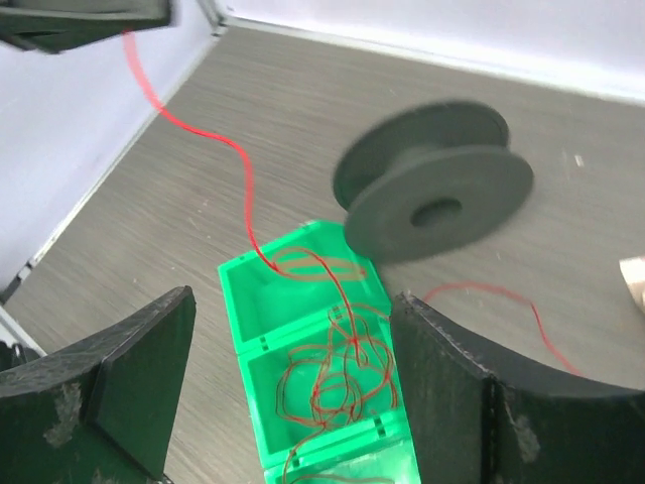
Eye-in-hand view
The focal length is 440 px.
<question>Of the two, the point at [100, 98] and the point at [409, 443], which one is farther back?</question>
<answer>point at [100, 98]</answer>
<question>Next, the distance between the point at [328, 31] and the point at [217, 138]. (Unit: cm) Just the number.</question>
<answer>29.0</answer>
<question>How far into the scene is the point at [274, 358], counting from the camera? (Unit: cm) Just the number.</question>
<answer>50.7</answer>
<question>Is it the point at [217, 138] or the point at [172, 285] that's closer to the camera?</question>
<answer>point at [172, 285]</answer>
